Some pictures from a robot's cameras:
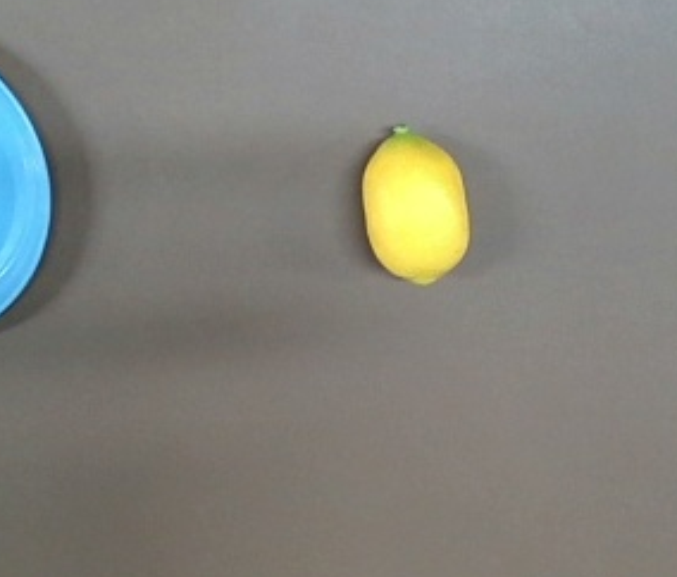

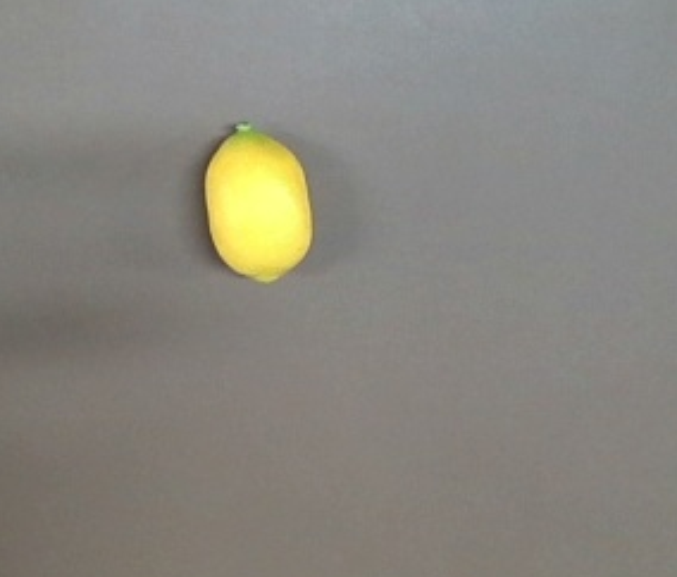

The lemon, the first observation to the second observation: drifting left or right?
Left.
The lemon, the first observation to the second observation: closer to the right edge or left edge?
Left edge.
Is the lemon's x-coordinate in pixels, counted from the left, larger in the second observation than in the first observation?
No.
